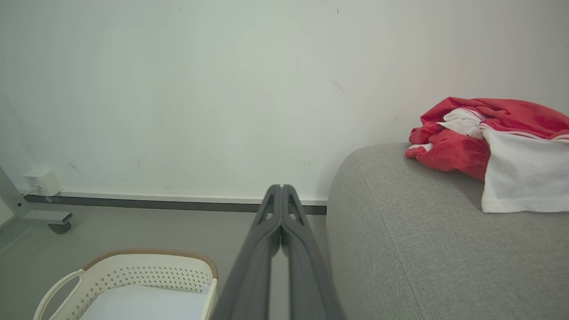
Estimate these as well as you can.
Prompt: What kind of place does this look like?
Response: Indoors, beside a plain wall

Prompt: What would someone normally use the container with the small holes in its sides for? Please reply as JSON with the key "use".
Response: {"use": "holding or carrying laundry and other household items"}

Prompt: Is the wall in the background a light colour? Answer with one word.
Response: Yes

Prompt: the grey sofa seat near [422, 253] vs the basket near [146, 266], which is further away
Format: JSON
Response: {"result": "basket"}

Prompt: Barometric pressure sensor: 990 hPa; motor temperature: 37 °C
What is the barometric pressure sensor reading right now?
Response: The barometric pressure sensor reads 990 hPa.

